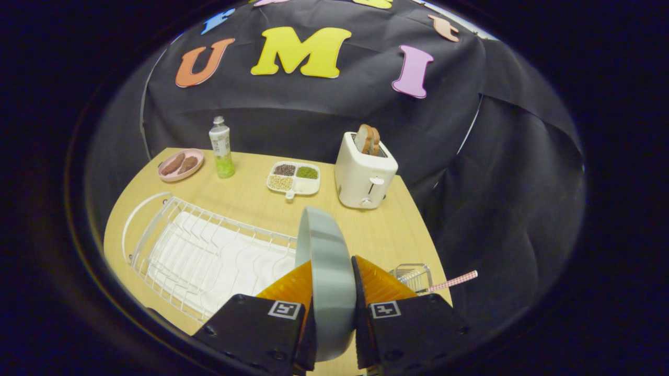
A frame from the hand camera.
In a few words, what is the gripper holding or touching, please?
A pale grey-green, round dish
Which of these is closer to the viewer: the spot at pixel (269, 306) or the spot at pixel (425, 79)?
The spot at pixel (269, 306) sits closer.
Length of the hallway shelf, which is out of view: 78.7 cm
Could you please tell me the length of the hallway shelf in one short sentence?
The hallway shelf is 78.7 cm long.
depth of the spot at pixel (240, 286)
Roughly 9.0 in from the viewpoint.
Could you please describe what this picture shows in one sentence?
A gripper is working over a light wooden table with a white dish rack, a toaster holding bread, a bottle, a divided tray and a pink plate of food, in front of a black cloth backdrop with colourful letters.
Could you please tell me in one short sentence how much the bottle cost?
I'm sorry, but I can't tell the bottle's price from the photo.
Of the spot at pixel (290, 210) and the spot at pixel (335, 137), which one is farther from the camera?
The spot at pixel (335, 137), it's more distant.
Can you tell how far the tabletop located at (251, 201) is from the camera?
Approximately 16.7 in.
